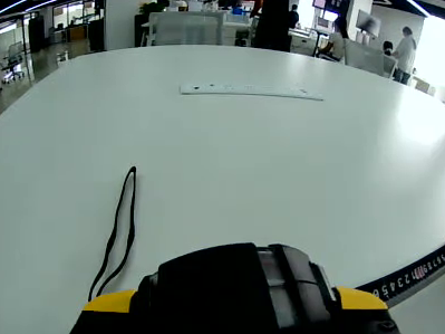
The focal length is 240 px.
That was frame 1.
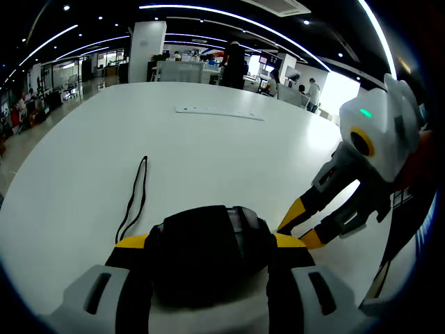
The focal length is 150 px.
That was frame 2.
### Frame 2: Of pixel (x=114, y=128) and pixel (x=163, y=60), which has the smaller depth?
Pixel (x=114, y=128).

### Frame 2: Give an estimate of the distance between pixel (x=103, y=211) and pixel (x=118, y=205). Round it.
1 inch.

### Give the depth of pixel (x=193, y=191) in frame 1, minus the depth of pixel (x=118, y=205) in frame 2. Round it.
3 inches.

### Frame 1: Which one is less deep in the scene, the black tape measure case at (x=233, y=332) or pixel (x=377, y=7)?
The black tape measure case at (x=233, y=332).

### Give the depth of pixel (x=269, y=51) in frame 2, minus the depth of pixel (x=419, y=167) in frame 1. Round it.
179 inches.

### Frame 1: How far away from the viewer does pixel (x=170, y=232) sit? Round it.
7 inches.

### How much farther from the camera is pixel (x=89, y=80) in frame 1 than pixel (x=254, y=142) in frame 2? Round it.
6 inches.

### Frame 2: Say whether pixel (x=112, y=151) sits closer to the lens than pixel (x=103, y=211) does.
No.

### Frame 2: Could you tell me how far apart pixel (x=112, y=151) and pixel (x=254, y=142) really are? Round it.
12 inches.

